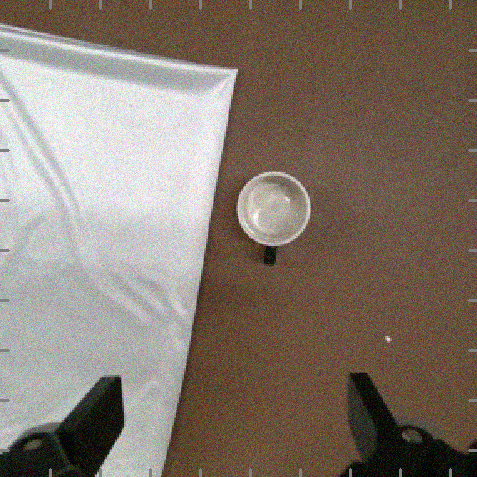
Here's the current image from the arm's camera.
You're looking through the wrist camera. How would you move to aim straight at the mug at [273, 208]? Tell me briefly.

About 3.3 centimetres to the right and 5.9 centimetres up.

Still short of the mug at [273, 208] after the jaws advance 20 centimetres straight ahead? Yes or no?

Yes.

